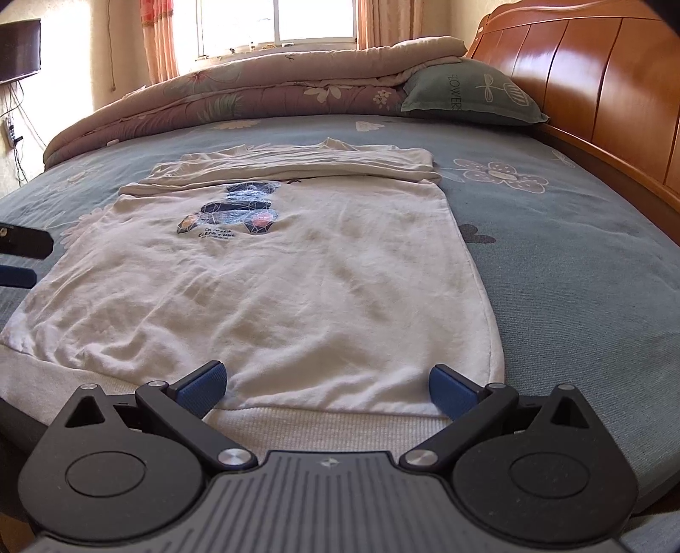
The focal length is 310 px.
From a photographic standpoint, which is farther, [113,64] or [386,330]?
[113,64]

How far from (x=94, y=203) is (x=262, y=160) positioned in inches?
11.63

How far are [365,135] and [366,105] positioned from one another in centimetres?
38.1

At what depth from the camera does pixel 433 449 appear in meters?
0.062

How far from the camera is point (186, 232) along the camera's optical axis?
0.282 m

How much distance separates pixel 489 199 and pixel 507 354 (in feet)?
0.796

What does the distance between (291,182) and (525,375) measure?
1.052ft

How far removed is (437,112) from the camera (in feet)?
2.479

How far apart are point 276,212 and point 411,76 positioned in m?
0.870

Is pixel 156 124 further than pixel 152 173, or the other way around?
pixel 156 124

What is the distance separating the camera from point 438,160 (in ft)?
1.539

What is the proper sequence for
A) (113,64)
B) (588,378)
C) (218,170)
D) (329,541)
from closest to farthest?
(329,541)
(588,378)
(218,170)
(113,64)

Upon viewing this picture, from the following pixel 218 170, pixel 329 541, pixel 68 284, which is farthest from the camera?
pixel 218 170

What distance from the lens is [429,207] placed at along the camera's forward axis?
29.6 centimetres

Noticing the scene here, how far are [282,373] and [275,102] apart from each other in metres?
0.998

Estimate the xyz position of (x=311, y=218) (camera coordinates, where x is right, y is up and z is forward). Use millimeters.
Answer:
(-17, 69, 290)

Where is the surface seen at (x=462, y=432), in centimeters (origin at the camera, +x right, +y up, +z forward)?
(3.2, -3.4, 6.7)

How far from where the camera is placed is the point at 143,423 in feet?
0.255

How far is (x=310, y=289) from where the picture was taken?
0.211 metres

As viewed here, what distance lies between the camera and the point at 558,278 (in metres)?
0.208

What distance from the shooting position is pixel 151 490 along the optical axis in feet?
0.143

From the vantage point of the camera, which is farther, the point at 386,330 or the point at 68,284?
the point at 68,284

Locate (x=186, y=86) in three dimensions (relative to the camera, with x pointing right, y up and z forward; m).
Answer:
(-0.510, 0.735, 0.873)
